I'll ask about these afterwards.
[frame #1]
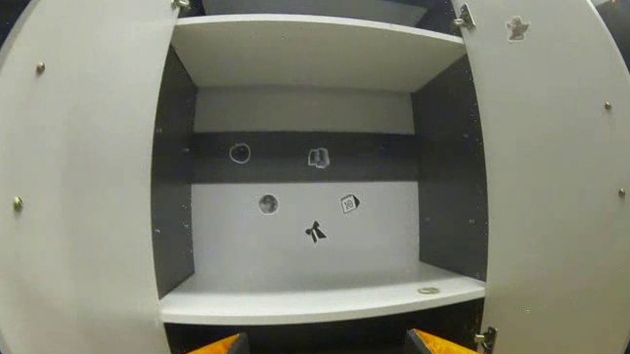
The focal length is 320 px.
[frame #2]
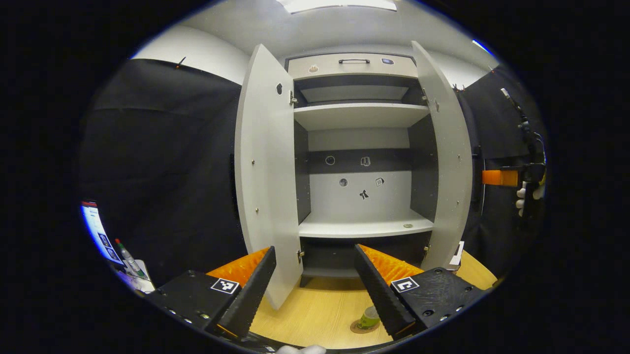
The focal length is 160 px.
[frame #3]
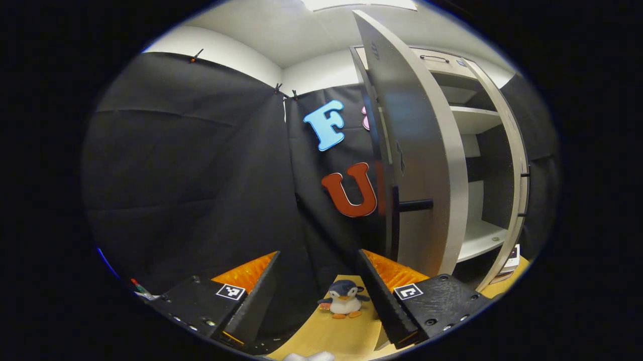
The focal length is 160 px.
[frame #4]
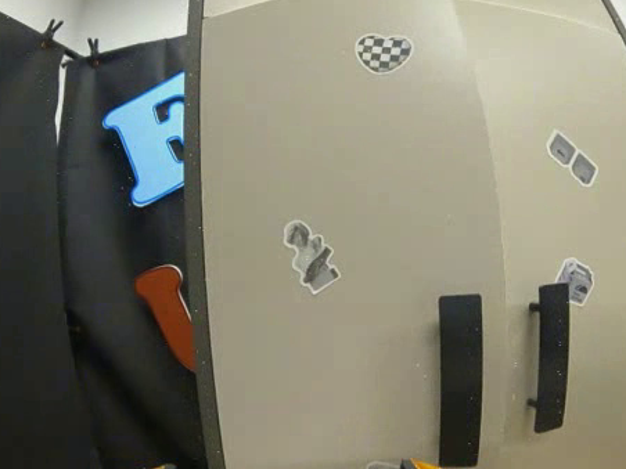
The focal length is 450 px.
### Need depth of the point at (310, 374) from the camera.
36.7 cm from the camera.

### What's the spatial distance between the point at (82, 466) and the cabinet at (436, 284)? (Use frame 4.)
I'd say 101.3 cm.

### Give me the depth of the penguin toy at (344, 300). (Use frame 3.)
Roughly 45.1 cm from the viewpoint.

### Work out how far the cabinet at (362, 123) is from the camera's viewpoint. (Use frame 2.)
It's roughly 60.8 cm from the lens.

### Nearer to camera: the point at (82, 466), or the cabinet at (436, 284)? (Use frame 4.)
The cabinet at (436, 284), by the look of it.

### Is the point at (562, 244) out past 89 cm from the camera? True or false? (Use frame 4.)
False

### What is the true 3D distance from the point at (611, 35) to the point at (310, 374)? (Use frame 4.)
Looks like 56.5 cm.

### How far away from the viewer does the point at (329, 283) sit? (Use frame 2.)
It's 56.2 cm away.

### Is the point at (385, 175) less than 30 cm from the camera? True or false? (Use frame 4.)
False

